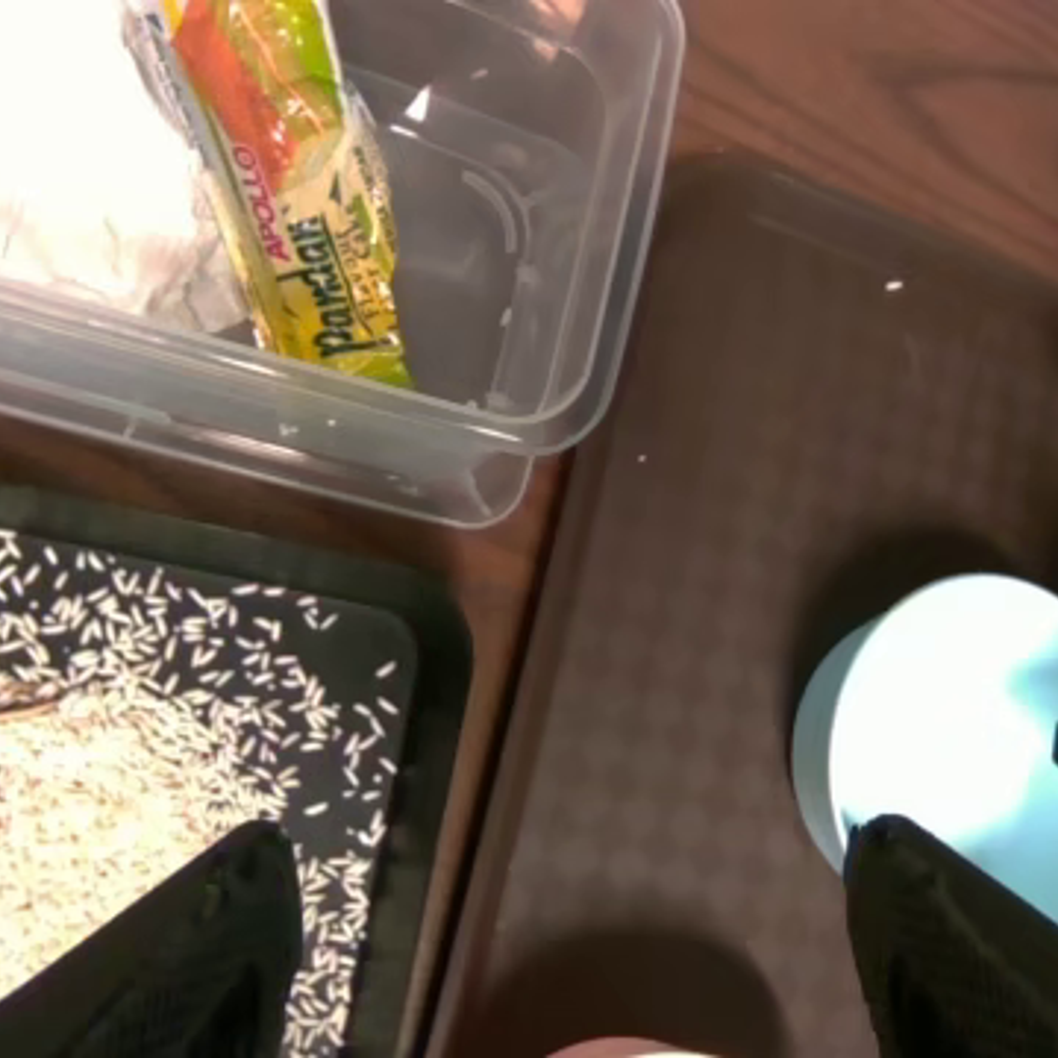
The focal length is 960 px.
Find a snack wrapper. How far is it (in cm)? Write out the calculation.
Position in the image: (242, 63)
Edge pixels: (218, 216), (376, 150)
Size in pixels = √((376 - 218)² + (216 - 150)²) = 171 px
Actual size ≈ 4.9 cm
Depth = focal length · actual size / size in pixels = 960 · 4.9 / 171 = 27.5 cm
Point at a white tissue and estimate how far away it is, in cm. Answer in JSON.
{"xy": [24, 166], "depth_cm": 27.5}
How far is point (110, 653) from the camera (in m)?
0.27
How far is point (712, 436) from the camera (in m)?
0.34
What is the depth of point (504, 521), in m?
0.31
